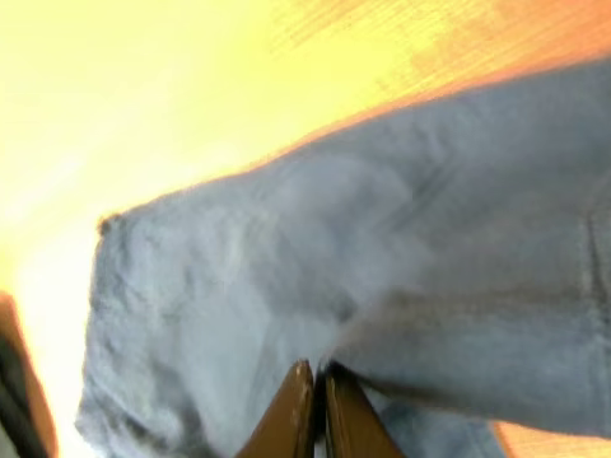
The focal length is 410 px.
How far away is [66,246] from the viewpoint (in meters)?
0.508

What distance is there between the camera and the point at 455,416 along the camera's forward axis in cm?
22.7

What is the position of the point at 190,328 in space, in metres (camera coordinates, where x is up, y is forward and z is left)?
(-0.086, 0.360, 0.098)

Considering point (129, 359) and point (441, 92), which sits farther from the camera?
point (129, 359)

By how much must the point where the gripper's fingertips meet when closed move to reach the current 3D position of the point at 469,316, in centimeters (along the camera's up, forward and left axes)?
(-1.2, 12.0, -8.2)

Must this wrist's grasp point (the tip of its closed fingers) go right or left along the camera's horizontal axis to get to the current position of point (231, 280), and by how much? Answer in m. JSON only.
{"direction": "left", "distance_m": 0.065}

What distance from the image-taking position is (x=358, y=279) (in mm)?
277

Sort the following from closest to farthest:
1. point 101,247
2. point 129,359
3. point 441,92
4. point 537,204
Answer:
point 537,204
point 441,92
point 129,359
point 101,247

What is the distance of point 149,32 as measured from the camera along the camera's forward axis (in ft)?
1.376

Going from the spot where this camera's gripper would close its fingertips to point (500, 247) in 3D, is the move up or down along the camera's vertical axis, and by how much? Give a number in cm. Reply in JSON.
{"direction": "up", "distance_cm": 2.4}

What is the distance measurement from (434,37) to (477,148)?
0.099 metres

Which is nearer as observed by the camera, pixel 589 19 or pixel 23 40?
pixel 589 19

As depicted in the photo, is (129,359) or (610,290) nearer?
(610,290)

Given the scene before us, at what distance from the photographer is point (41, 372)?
495 millimetres

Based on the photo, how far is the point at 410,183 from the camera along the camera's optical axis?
25.8 centimetres

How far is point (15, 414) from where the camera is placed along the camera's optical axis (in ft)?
1.552

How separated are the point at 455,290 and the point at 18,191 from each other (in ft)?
1.987

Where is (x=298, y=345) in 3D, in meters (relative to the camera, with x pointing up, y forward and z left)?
(-0.084, 0.298, 0.005)

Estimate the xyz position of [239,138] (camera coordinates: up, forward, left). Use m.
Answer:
(0.081, 0.373, 0.058)

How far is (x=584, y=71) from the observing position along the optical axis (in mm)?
217

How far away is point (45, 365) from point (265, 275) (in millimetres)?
343

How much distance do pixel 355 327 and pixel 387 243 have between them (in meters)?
0.059

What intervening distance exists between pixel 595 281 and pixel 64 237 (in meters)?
0.540

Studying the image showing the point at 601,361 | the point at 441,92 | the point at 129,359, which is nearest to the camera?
the point at 601,361

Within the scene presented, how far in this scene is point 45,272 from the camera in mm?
526

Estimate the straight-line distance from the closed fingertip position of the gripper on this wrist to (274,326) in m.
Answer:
0.224

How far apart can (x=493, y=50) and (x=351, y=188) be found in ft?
0.417
